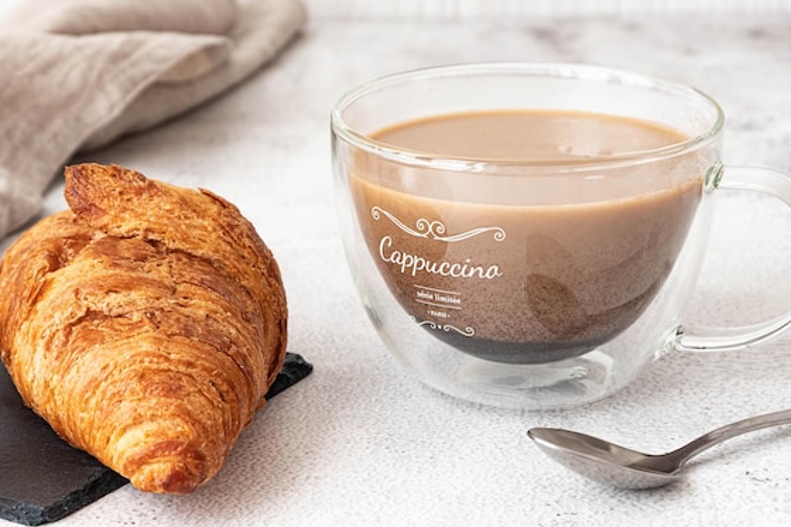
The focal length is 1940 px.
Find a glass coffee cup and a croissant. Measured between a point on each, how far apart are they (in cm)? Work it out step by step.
Glass coffee cup: at (531, 225), depth ≈ 50.9 cm
Croissant: at (141, 325), depth ≈ 49.7 cm
Difference across the image ≈ 10.4 cm
Depth difference = 50.9 − 49.7 = 1.2 cm
Straight-line distance = √(difference across the image² + depth difference²) = √(10.4² + 1.2²) = 10.5 cm
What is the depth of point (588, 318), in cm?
52.8
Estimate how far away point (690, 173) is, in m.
0.52
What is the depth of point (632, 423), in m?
0.53
